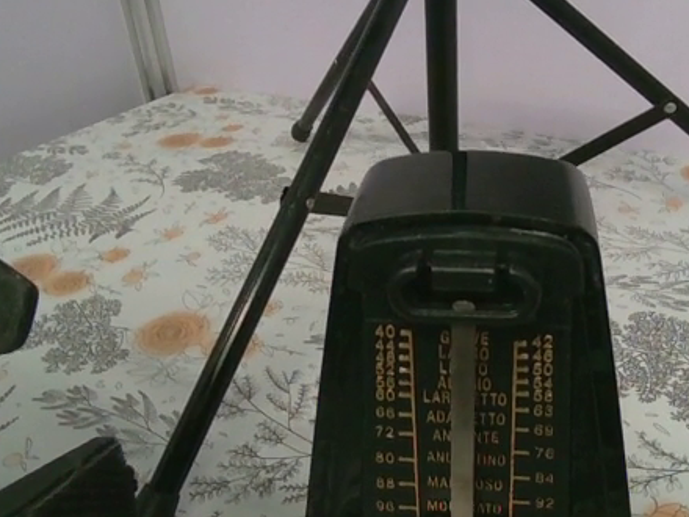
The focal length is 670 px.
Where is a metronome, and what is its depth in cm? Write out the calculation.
Position in the image: (470, 502)
Edge pixels: (321, 380), (614, 380)
Apparent size = 614 - 321 = 293 px
Real size ≈ 4.5 cm
Depth = focal length × real size / apparent size = 670 × 4.5 / 293 = 10.3 cm
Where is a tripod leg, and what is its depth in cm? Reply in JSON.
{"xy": [160, 494], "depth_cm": 26.8}
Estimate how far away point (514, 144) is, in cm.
63.4
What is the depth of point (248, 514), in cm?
28.6
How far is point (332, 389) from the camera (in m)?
0.107
